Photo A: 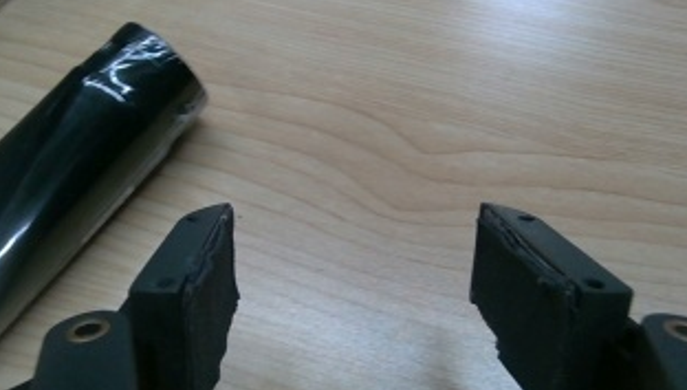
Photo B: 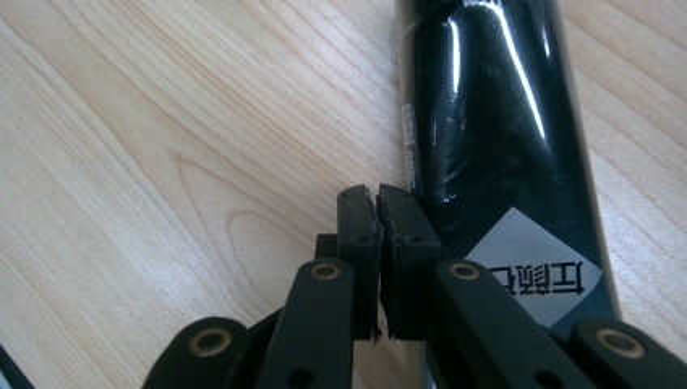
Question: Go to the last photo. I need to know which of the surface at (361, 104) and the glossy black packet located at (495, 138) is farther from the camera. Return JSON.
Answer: {"answer": "surface at (361, 104)"}

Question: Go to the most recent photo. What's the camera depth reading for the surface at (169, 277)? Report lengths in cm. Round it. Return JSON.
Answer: {"answer_cm": 13}

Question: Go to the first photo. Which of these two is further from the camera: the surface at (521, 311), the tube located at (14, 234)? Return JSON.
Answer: {"answer": "tube located at (14, 234)"}

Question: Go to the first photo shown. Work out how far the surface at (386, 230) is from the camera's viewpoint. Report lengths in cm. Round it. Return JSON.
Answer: {"answer_cm": 15}

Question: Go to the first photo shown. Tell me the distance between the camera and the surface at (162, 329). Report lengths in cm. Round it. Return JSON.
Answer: {"answer_cm": 7}

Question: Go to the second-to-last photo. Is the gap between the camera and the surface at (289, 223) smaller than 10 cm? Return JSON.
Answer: {"answer": false}

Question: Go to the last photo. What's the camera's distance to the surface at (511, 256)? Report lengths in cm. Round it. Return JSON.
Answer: {"answer_cm": 9}

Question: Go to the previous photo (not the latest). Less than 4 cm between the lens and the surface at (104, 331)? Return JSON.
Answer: {"answer": false}

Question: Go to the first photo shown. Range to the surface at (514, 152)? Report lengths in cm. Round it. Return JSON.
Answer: {"answer_cm": 17}

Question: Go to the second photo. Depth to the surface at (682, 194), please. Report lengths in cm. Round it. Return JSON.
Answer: {"answer_cm": 10}

